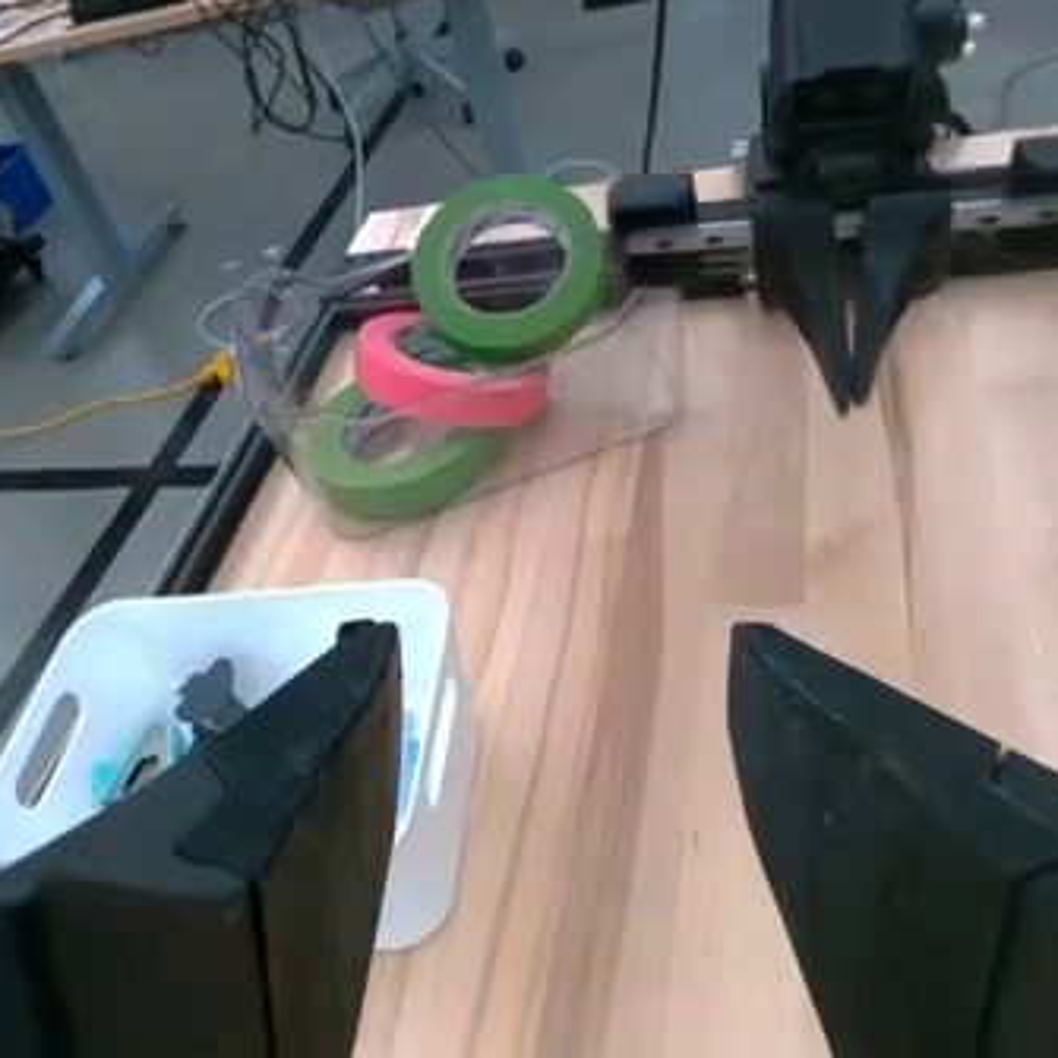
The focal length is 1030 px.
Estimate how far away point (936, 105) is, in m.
0.39
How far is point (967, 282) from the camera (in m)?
0.64
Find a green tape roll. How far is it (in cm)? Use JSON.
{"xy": [503, 336], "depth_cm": 61.1}
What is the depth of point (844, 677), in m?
0.09
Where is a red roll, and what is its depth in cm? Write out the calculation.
Pixel: (440, 393)
Edges: (358, 341), (530, 419)
Apparent size = sqrt((530 - 358)^2 + (419 - 341)^2) = 189 px
Actual size: about 11.5 cm
Distance from the camera = focal length * actual size / apparent size = 1030 * 11.5 / 189 = 62.7 cm
